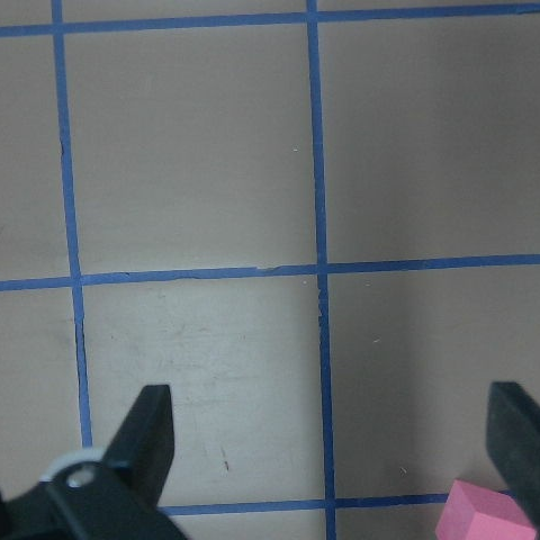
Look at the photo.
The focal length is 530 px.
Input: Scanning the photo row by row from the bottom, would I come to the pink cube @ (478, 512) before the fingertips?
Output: yes
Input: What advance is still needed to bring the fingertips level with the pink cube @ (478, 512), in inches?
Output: 10.5 inches
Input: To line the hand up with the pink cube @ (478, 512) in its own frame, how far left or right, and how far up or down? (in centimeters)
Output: right: 14.9 centimeters and down: 23.7 centimeters
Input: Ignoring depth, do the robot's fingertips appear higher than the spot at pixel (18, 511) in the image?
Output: yes
